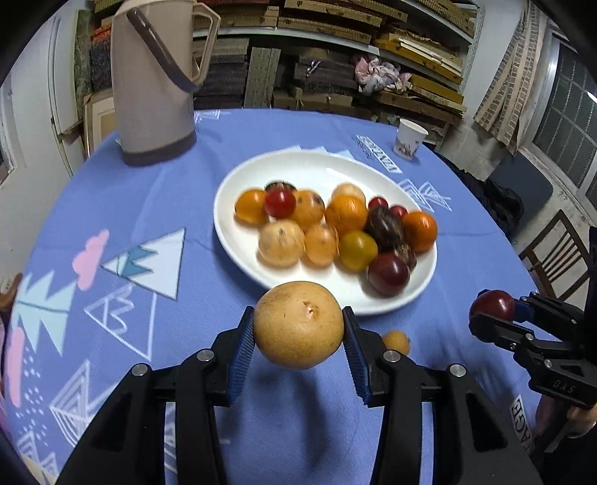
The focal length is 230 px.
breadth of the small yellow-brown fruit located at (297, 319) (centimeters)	4
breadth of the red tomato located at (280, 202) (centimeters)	3
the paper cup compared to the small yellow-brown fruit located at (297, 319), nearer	small yellow-brown fruit
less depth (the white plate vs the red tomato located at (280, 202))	red tomato
